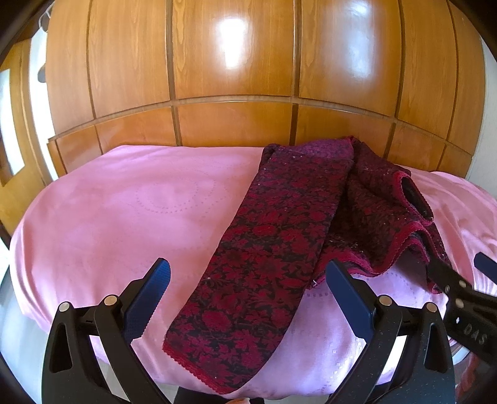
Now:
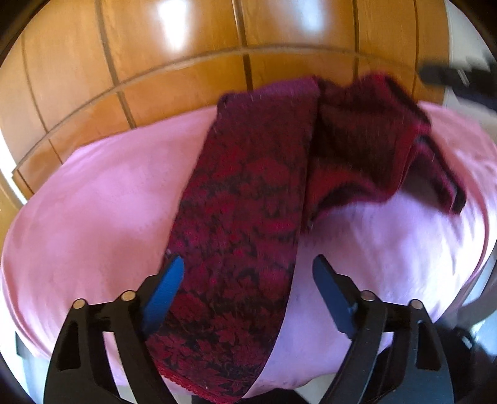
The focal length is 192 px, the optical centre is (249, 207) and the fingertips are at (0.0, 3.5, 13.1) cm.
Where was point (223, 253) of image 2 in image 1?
[251, 291]
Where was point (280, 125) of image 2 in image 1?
[312, 194]
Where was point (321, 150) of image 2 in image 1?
[339, 223]
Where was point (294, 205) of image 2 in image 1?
[307, 270]
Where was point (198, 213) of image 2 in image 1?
[236, 255]
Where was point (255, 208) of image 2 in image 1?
[280, 266]
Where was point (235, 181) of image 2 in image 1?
[270, 241]
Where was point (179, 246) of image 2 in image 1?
[216, 275]
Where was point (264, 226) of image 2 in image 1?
[283, 280]
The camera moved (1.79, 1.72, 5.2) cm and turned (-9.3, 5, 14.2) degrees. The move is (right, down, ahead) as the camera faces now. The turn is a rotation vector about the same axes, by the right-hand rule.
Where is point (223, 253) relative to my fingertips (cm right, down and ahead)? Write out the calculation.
Same point in image 1: (251, 291)
Lens distortion: too large to triangulate
Estimated depth ≈ 13.1 cm
Right of the camera ≈ -1.8 cm
Down from the camera ≈ 3.3 cm
From the fingertips = (right, down, depth) - fingertips = (-1.8, 3.3, 13.1) - (0.0, 3.5, 13.1) = (-1.8, -0.2, 0.0) cm
Is that point where the fingertips would close? yes
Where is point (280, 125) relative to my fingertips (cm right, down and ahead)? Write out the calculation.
Same point in image 1: (312, 194)
Lens distortion: too large to triangulate
Estimated depth ≈ 22.7 cm
Right of the camera ≈ 3.9 cm
Down from the camera ≈ -10.4 cm
From the fingertips = (right, down, depth) - fingertips = (3.9, -10.4, 22.7) - (0.0, 3.5, 13.1) = (3.9, -13.9, 9.6) cm
Is that point where the fingertips would close? no
